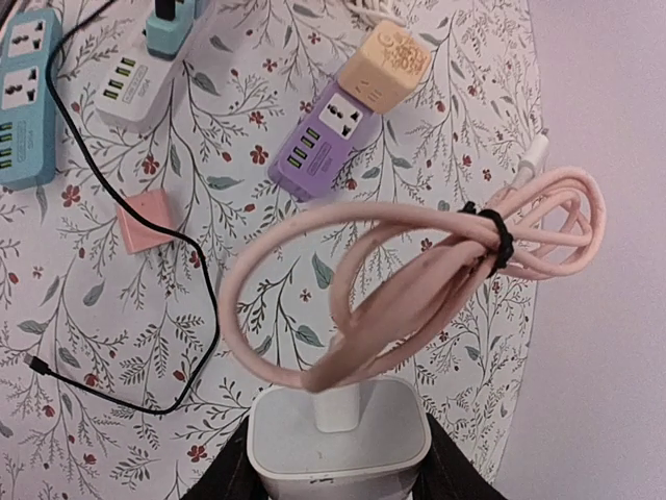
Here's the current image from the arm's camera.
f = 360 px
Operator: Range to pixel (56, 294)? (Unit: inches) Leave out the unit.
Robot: 8.9
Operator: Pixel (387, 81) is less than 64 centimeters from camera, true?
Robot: Yes.
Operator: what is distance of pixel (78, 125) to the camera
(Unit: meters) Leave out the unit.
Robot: 0.234
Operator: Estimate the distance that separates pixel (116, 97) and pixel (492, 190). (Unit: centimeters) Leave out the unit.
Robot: 43.2
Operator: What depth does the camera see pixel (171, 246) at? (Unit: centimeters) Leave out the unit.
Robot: 27.0
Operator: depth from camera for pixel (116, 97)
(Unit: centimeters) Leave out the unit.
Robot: 22.3
